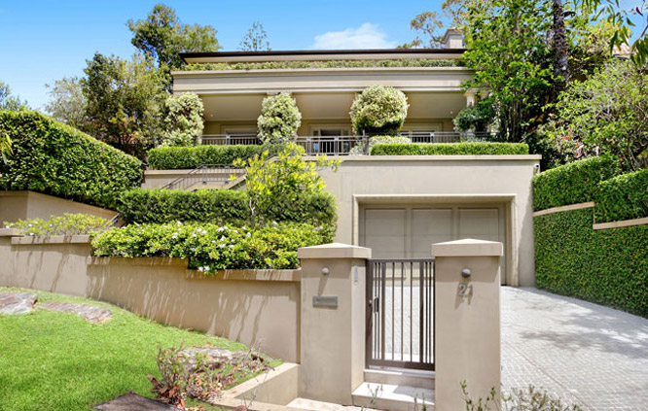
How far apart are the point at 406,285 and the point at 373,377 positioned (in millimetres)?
7973

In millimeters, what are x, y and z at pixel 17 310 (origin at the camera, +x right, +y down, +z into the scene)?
(-4915, 1683, 7035)

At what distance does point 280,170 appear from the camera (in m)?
9.17

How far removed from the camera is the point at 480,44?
57.3 feet

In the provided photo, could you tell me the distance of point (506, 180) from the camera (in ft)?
46.4

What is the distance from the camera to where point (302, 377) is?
6098 mm

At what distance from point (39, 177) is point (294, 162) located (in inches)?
284

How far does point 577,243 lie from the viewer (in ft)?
38.2

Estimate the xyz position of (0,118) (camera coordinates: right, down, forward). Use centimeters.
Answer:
(-812, -220, 1102)

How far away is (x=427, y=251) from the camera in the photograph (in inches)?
576

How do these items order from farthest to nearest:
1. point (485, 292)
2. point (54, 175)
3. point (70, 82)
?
point (70, 82) > point (54, 175) > point (485, 292)

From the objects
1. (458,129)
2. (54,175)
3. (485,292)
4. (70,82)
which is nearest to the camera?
(485,292)

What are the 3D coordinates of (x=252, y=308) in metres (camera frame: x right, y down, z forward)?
(-1.13, 1.62, 6.92)

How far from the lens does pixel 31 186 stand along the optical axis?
1134cm

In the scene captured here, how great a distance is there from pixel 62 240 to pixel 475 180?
11589mm

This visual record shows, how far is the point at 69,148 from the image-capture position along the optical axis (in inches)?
483

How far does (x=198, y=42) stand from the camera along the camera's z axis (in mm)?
28297

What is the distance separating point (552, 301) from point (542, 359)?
497cm

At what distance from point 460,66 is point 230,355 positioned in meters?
16.8

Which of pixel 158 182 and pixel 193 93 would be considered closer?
pixel 158 182

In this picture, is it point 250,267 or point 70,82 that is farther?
point 70,82

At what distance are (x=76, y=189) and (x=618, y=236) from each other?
14128 millimetres

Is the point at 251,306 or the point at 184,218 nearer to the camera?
the point at 251,306
